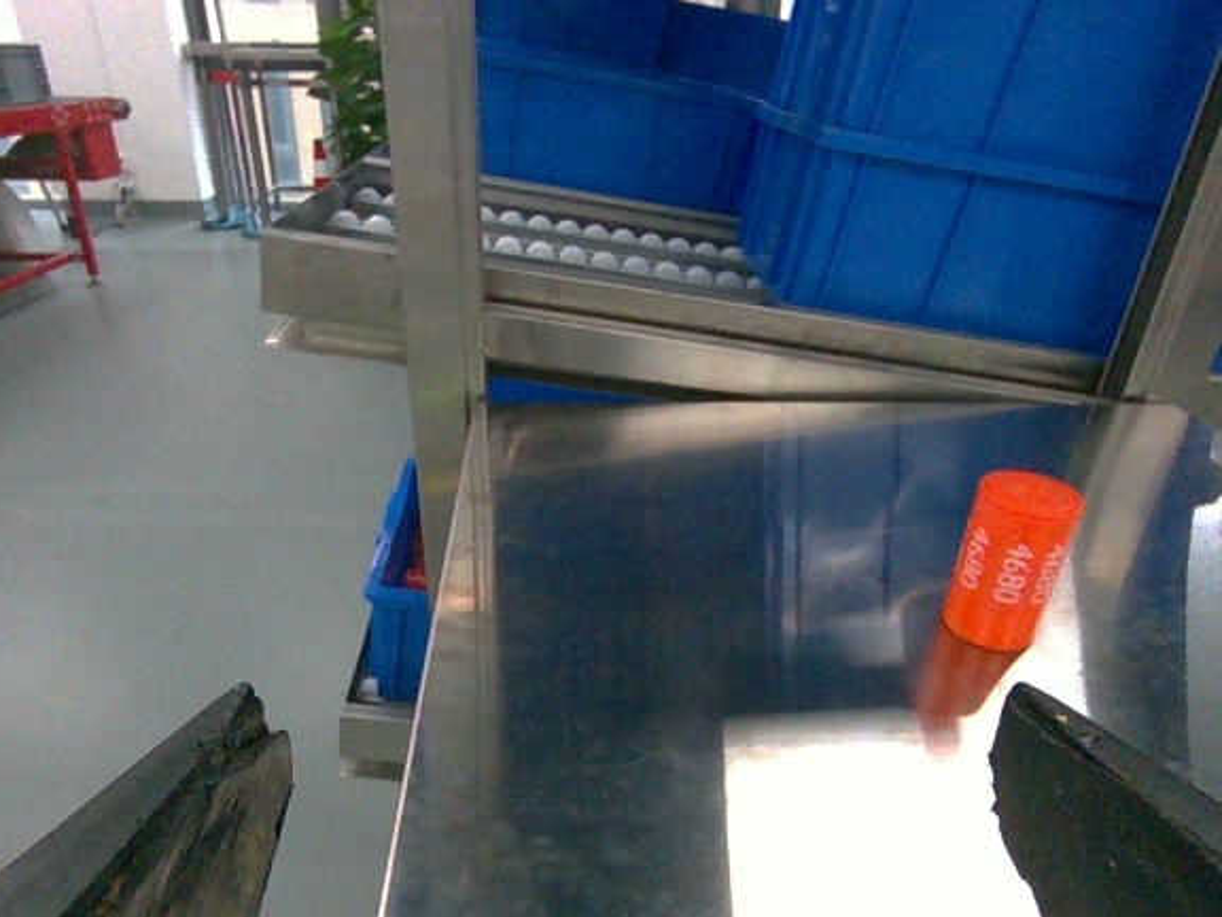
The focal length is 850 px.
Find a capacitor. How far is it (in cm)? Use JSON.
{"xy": [1008, 559], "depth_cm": 41.8}
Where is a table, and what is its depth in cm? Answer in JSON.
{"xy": [586, 616], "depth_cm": 47.4}
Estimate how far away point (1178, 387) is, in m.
0.746
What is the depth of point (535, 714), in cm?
40.4
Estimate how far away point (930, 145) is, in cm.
72.6
